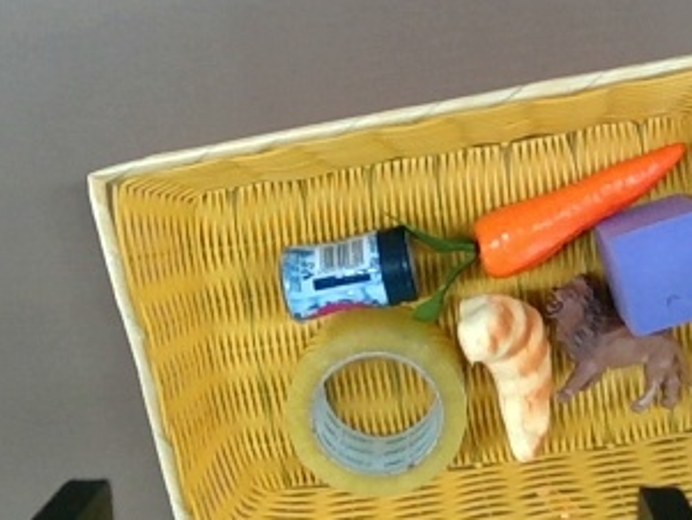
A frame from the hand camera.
Accounting for perspective, the smaller of the tape and the purple block at (x=658, y=249) is the purple block.
The purple block at (x=658, y=249) reaches the small bottle at (x=362, y=270) after moving, by the camera's directions, 17 cm left, 1 cm down and 1 cm forward.
Toward the purple block at (x=658, y=249), the tape must move in the image in this vertical direction: up.
The side of the image the orange carrot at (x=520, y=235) must move toward to reach the tape is the left.
